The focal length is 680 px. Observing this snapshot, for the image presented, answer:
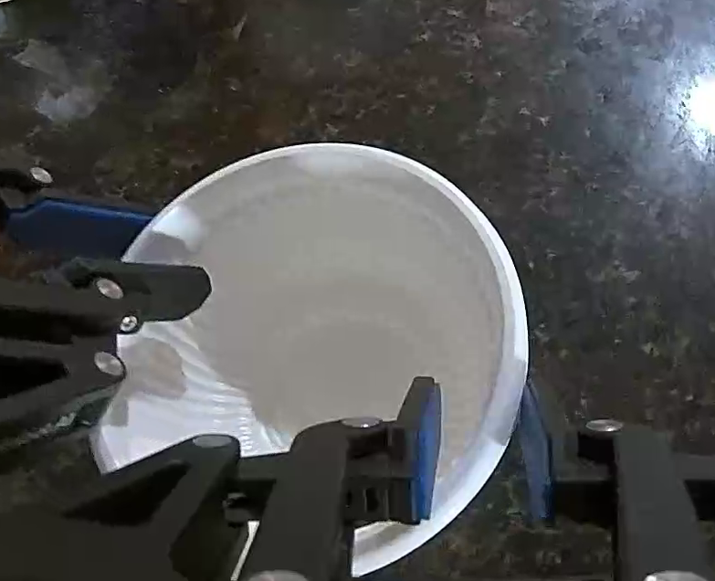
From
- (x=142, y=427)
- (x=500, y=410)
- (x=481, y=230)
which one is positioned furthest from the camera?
(x=142, y=427)

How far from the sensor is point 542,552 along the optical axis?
0.214 metres

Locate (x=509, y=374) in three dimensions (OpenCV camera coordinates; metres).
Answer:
(0.033, 0.019, 0.147)

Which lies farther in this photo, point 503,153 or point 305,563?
point 503,153

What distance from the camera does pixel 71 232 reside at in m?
0.199

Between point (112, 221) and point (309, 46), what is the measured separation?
0.194 metres

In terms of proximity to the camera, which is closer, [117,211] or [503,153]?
[117,211]

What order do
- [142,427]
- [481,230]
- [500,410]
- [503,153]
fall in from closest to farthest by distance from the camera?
1. [500,410]
2. [481,230]
3. [142,427]
4. [503,153]

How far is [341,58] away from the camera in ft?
1.139

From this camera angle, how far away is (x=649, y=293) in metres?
0.250

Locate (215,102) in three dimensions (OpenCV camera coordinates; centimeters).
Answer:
(-7.8, -9.8, 35.0)

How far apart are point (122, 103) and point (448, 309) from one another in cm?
26.6

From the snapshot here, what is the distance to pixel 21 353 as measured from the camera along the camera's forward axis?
0.432 feet

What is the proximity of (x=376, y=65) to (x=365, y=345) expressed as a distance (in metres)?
0.186

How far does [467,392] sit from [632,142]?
17.4 centimetres

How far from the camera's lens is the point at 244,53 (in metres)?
0.365

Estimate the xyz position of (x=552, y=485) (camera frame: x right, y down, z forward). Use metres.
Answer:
(0.028, 0.029, 0.095)

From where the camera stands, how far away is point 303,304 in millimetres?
215

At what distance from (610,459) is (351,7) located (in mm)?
335

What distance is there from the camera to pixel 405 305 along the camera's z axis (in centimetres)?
20.0

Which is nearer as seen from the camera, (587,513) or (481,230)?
(587,513)

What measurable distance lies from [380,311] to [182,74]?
0.765ft

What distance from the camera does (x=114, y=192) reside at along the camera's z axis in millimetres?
333
